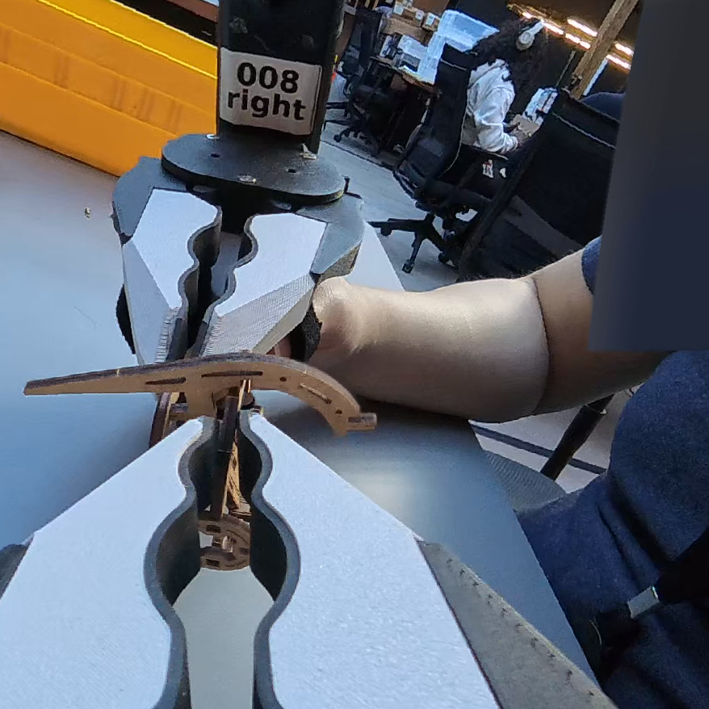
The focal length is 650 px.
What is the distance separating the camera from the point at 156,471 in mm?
105

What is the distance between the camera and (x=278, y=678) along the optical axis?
0.225ft

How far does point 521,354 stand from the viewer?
1.417ft

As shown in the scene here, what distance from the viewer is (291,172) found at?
0.270 meters

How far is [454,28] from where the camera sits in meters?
5.539

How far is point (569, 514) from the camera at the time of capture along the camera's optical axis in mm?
391

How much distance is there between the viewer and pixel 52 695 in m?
0.062

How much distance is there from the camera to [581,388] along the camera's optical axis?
0.458 meters

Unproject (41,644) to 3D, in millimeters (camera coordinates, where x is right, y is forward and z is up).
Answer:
(-38, 68, -35)

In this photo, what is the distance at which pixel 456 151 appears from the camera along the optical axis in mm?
3822

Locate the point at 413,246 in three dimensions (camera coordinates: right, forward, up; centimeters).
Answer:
(28.3, 400.0, 54.0)
